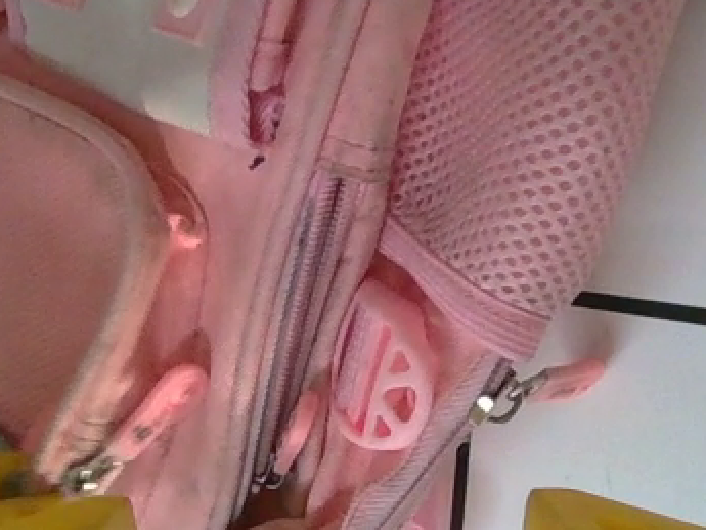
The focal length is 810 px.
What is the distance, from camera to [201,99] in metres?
0.193

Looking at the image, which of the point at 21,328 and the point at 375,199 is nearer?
the point at 375,199

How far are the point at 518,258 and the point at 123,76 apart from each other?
12.1 cm

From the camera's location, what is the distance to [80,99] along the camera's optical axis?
234 mm

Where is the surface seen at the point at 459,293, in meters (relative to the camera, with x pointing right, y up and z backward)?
(0.021, -0.006, -0.162)

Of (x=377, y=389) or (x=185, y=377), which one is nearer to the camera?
(x=377, y=389)

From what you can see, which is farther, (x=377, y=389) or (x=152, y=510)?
(x=152, y=510)

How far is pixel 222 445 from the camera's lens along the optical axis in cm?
20.5

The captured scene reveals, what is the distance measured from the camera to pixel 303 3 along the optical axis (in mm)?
174

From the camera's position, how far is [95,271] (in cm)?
21.3

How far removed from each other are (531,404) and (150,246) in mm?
103

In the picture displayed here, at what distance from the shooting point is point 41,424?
226 mm

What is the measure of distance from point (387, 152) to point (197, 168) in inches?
2.08

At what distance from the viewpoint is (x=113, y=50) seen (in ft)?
0.706

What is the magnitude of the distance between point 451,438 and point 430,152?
0.060 metres

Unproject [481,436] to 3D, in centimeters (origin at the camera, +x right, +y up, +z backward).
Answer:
(3.4, -4.5, -21.6)

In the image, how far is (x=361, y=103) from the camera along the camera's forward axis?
6.75 inches

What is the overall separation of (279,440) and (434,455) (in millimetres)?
50

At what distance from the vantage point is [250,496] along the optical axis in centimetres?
21.1

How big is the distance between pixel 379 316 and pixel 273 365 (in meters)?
0.034

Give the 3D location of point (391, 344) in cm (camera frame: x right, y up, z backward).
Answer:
(0.8, -1.6, -16.9)
